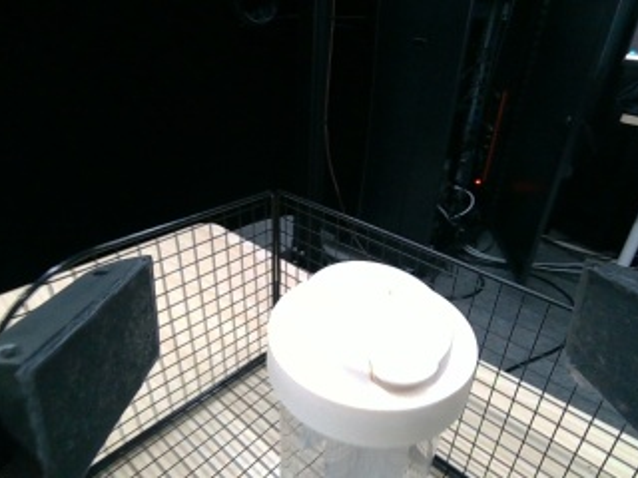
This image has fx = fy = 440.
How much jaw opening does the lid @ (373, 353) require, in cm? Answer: 7.6 cm
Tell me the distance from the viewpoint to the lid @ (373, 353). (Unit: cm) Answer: 14.9 cm
